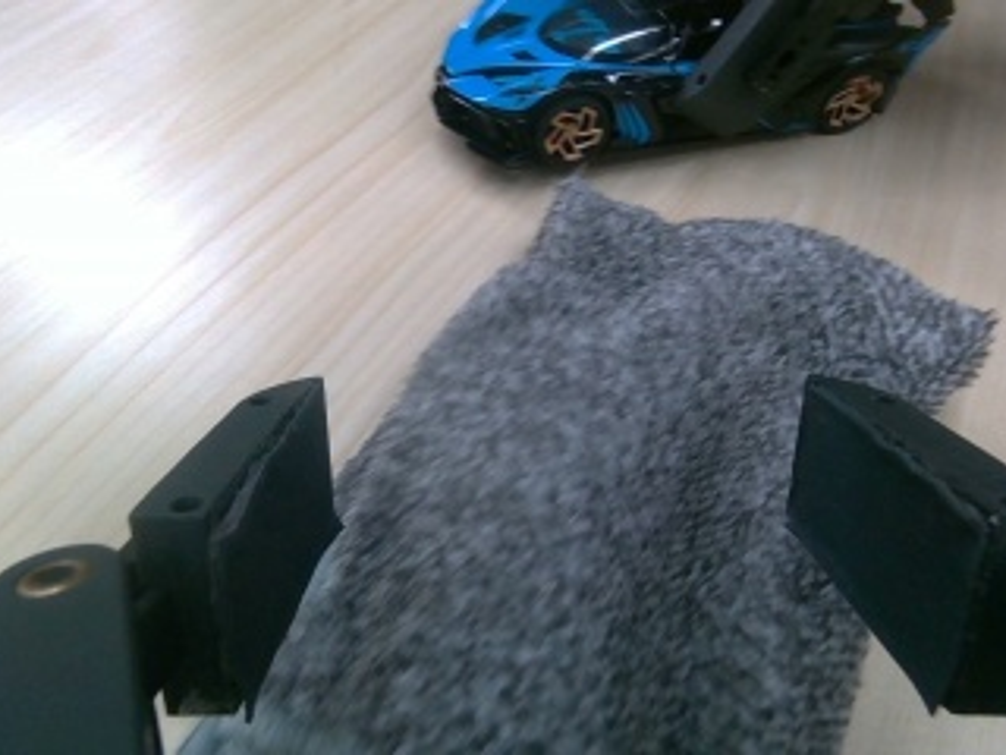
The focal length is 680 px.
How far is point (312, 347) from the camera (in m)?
0.173
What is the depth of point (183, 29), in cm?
26.7
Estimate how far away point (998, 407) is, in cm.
15.8
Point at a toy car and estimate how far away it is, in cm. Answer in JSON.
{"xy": [573, 77], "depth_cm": 19.3}
